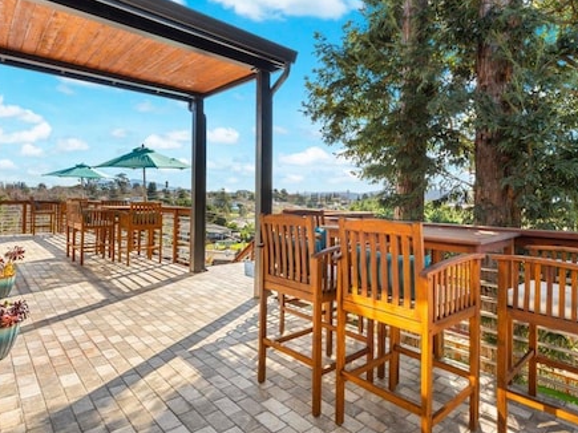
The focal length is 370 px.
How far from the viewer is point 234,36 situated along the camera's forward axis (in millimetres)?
3810

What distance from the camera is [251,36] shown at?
155 inches

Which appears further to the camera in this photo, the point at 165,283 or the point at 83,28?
the point at 165,283

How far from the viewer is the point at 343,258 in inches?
79.1

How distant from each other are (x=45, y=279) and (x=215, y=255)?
10018 mm

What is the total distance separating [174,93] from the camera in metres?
5.80

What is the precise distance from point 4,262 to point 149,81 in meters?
2.75

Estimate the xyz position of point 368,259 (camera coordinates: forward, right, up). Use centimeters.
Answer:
(197, 44, -23)

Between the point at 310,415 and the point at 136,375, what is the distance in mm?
1296

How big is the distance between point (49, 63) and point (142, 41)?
149cm

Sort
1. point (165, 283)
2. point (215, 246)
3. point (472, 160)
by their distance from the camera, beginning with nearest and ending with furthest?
1. point (472, 160)
2. point (165, 283)
3. point (215, 246)

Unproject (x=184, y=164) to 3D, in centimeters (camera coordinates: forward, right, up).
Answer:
(773, -200, 107)

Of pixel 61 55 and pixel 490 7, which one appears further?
pixel 61 55

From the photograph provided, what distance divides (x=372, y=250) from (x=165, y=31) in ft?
9.98

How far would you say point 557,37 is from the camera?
3592mm

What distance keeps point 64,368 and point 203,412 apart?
1.26 metres

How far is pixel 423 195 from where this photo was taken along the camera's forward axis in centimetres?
480

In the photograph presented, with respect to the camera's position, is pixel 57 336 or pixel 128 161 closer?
pixel 57 336

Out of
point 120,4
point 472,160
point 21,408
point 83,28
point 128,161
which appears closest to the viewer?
point 21,408

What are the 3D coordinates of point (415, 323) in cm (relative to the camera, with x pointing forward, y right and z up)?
(172, 60, -50)

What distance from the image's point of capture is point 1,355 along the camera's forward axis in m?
3.07

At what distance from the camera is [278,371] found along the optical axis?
9.06ft

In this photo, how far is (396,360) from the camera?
7.66ft
